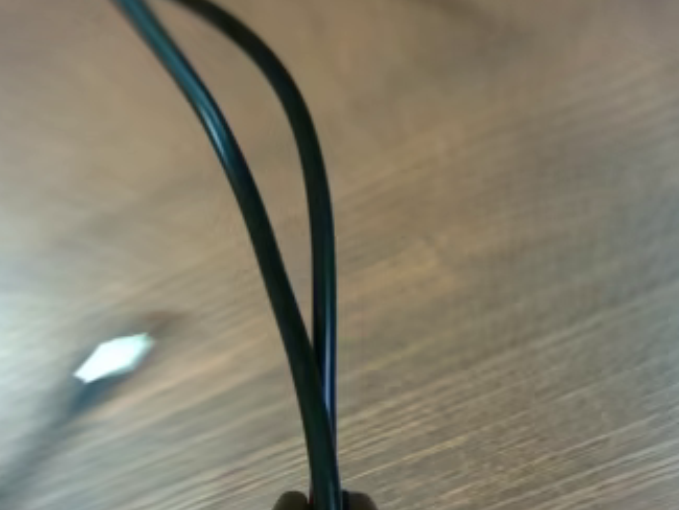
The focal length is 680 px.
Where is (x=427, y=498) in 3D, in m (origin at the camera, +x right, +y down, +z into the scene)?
(0.025, 0.070, 0.193)

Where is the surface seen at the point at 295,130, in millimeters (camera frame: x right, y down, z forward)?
(-12, -33, 182)

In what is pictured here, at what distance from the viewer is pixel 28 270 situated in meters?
0.185

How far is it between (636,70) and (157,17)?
12.6cm

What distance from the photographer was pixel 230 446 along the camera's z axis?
7.52 inches

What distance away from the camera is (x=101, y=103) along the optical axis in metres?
0.180

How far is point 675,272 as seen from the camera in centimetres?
18.6

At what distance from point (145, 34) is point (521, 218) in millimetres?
111

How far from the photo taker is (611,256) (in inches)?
7.30

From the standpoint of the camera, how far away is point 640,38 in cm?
17.9

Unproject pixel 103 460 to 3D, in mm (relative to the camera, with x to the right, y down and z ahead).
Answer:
(-68, 59, 191)

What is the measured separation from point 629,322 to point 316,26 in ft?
0.384

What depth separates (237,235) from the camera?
184 millimetres

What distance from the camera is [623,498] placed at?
0.634ft

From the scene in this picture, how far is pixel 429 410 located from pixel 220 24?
11.9 centimetres

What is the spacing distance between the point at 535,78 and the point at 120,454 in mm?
155

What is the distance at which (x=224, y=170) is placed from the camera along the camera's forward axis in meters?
0.178

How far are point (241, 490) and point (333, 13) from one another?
13.4 cm
